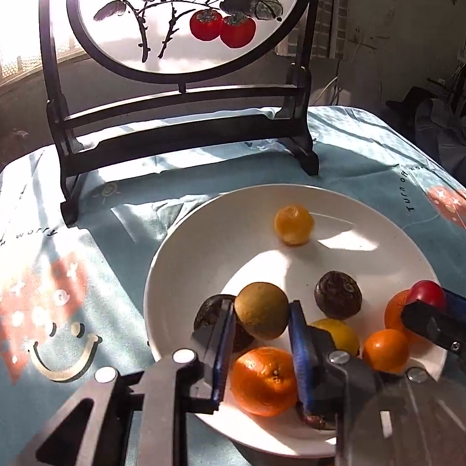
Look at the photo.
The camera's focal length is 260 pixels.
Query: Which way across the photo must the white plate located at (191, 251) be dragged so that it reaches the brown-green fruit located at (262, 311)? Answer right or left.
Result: right
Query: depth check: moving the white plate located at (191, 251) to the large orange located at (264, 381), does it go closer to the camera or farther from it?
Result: closer
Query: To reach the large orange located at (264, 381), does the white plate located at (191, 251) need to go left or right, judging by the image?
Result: right
